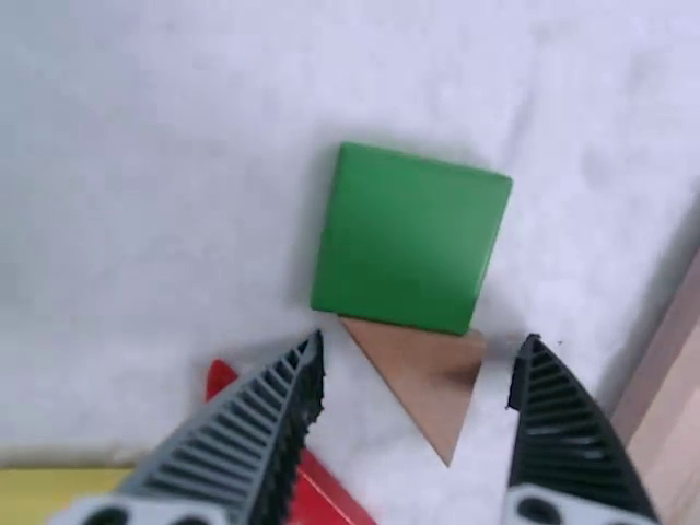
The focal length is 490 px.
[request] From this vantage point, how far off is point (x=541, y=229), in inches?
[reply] Close to 4.4 in.
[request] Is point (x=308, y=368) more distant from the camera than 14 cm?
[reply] No
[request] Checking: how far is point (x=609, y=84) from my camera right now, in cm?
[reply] 10.3 cm, roughly.
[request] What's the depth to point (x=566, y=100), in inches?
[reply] Around 4.1 in.
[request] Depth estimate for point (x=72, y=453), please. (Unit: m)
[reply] Estimated at 0.123 m.
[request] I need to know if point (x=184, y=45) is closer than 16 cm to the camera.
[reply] Yes
